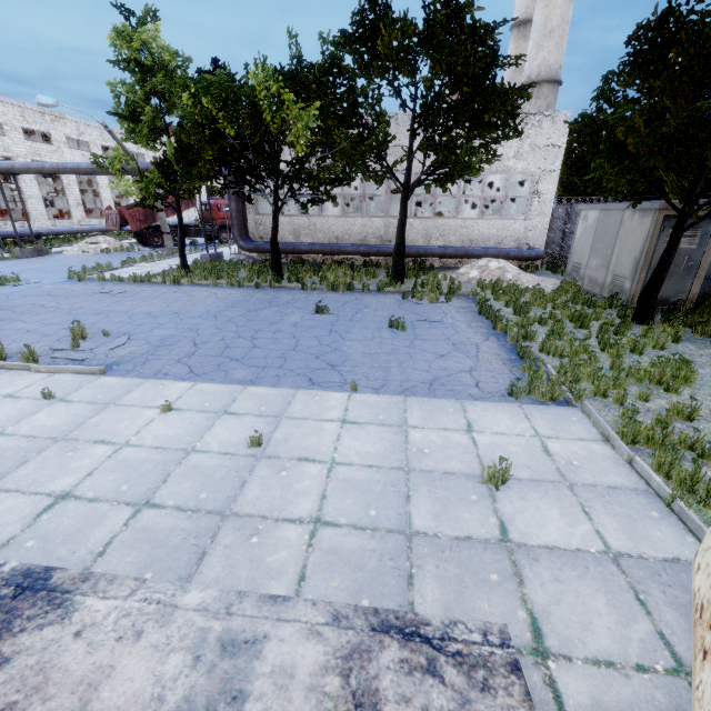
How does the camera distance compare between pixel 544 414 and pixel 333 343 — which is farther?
pixel 333 343

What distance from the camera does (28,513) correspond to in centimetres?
391

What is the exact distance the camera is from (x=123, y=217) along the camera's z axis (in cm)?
2870

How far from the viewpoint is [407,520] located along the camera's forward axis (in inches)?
153

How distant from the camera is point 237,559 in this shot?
3436 millimetres

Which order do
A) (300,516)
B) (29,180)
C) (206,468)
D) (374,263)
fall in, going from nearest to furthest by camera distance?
(300,516)
(206,468)
(374,263)
(29,180)

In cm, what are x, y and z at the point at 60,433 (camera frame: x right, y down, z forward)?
(-438, 116, 528)

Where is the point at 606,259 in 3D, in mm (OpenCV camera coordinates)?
(9954, -3818, 14125)

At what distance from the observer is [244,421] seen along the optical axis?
5.65 metres

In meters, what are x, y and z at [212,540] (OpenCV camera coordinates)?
(-1.46, 1.89, 3.63)

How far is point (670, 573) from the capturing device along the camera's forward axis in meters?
3.36

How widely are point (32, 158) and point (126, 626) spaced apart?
45073 millimetres

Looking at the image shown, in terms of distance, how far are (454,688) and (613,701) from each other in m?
1.13

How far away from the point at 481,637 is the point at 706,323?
11.6 m

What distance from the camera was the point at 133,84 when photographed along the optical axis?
13.3 m

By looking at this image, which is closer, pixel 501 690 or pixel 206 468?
pixel 501 690

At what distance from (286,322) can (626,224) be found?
12.8 meters

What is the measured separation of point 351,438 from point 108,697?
349 centimetres

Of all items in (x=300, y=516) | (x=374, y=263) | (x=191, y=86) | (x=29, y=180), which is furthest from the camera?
(x=29, y=180)

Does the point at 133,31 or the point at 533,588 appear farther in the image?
the point at 133,31

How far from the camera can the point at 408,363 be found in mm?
7875

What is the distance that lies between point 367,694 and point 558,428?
4627 mm

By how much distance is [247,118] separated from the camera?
40.7 feet
